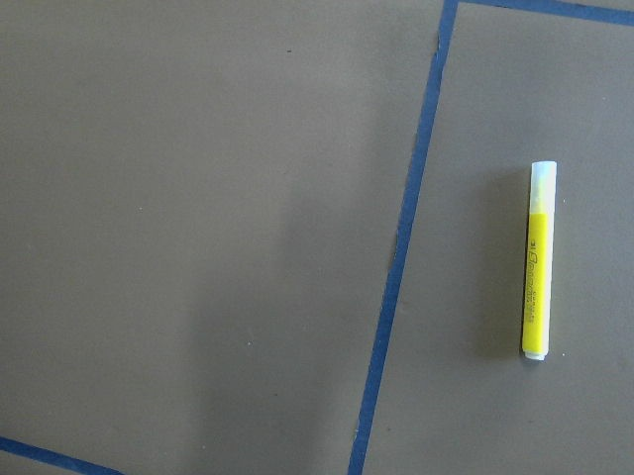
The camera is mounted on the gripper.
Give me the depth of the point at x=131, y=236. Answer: 0.353 m
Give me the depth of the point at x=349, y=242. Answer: 0.335 m
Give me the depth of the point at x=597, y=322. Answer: 0.314 m
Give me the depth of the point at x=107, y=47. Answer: 0.362 m
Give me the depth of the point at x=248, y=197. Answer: 0.344 m
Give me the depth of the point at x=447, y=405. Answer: 0.322 m
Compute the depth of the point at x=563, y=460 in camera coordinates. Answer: 0.312 m
